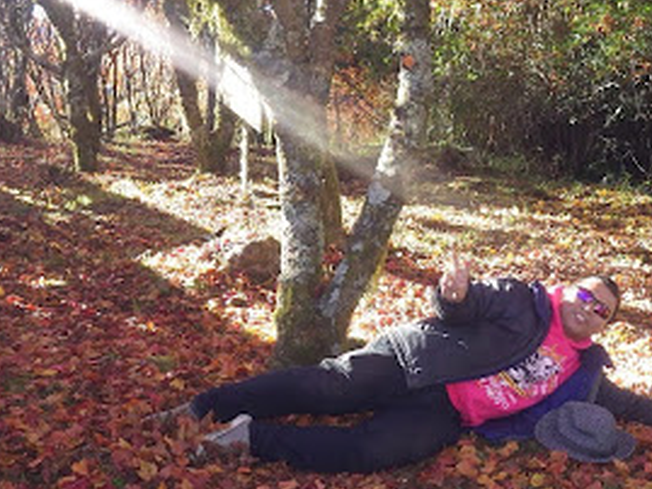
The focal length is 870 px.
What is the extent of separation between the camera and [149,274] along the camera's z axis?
9.05 meters

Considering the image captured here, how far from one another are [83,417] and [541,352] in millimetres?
2831

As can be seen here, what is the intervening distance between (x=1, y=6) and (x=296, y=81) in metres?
17.7

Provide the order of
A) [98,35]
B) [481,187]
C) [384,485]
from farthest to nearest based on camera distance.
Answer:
[98,35]
[481,187]
[384,485]

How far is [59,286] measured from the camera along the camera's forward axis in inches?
344

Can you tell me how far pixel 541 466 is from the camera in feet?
16.1

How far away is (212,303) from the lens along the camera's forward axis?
8.05m

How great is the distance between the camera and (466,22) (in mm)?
16023

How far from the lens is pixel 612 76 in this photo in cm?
1444

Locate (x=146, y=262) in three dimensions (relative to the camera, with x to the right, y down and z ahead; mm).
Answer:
(-1854, 177, 9526)

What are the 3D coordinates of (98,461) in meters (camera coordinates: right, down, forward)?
(-1.23, 1.19, 5.06)

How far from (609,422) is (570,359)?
0.41m

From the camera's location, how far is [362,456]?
189 inches

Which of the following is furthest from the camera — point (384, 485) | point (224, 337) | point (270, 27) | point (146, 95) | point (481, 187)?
point (146, 95)

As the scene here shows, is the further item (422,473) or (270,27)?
(270,27)

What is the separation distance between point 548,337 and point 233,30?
289 centimetres

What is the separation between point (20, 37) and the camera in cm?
1940

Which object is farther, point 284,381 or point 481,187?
point 481,187

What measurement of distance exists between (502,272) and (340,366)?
13.8ft

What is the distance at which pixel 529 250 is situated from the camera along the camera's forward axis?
31.7ft

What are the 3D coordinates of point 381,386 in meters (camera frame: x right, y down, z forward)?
(0.33, 0.79, 4.94)

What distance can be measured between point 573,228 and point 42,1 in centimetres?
958
